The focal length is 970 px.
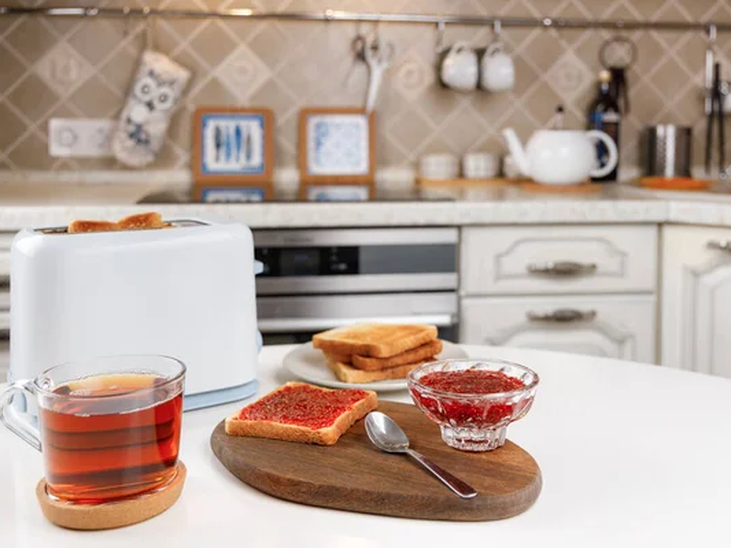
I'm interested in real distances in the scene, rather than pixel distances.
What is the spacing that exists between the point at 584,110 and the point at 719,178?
461 millimetres

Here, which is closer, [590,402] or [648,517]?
[648,517]

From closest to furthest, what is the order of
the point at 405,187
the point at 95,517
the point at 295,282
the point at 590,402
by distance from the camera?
1. the point at 95,517
2. the point at 590,402
3. the point at 295,282
4. the point at 405,187

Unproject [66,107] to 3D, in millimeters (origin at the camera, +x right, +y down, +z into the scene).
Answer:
(-838, -467, 2738)

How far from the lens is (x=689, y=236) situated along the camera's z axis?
88.6 inches

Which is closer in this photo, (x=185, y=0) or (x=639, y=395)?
(x=639, y=395)

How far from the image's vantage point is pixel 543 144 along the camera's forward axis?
2.56 m

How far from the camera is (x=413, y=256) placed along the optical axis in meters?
2.22

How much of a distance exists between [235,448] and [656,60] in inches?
97.8

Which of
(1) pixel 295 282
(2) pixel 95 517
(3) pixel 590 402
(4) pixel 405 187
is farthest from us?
(4) pixel 405 187

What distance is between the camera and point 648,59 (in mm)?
2917

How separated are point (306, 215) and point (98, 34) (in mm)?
981

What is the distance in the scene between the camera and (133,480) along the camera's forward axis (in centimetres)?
67

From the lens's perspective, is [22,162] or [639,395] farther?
[22,162]

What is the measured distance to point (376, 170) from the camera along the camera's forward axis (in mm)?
2853

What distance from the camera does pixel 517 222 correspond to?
224cm

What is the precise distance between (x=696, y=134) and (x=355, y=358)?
2254 millimetres

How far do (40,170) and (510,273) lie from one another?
1375mm

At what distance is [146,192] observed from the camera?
2.53 meters

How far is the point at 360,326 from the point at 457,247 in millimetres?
1154

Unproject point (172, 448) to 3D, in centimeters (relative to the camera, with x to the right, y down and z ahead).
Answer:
(-14, 12, 69)

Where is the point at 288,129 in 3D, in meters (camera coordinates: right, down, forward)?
(-0.22, -0.42, 2.82)

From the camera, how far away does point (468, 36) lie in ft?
9.32
